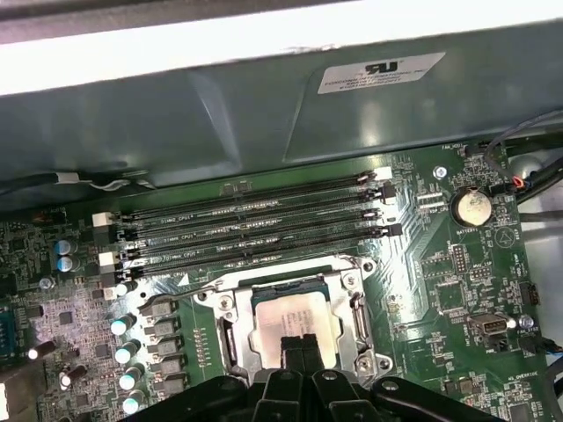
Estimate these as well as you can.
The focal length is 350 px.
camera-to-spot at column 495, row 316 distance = 19.3 centimeters
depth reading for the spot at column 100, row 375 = 18.8 centimeters
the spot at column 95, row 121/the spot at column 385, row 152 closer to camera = the spot at column 95, row 121
